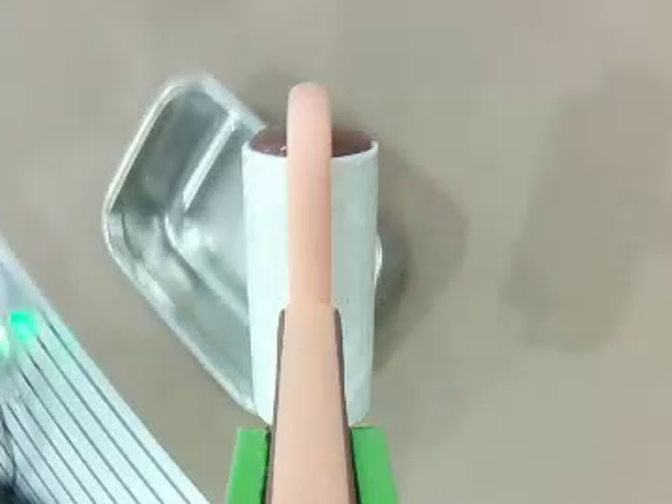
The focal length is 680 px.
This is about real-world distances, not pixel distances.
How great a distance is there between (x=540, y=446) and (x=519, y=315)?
72mm

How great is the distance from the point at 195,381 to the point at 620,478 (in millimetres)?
287

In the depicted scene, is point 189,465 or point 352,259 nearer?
point 352,259

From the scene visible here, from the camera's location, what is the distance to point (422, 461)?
379 millimetres

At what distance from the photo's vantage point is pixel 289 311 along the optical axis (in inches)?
6.93

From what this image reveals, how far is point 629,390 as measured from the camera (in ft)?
1.068

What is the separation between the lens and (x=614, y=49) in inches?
13.14

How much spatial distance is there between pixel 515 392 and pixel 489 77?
174 mm

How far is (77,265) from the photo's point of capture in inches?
20.70

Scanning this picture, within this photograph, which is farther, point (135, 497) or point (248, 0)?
point (135, 497)

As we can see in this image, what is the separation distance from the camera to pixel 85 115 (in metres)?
0.525

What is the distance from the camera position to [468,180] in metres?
0.373

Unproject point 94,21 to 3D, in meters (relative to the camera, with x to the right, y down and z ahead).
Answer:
(-0.200, -0.196, 0.525)

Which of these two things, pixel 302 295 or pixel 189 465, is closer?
pixel 302 295

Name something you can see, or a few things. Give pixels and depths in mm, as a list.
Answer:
- roller [311,250]: 180 mm
- table [620,128]: 332 mm
- pan [175,231]: 464 mm

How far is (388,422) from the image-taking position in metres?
0.391

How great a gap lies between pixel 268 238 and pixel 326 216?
31mm

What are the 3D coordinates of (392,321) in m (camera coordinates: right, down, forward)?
(0.033, 0.040, 0.391)
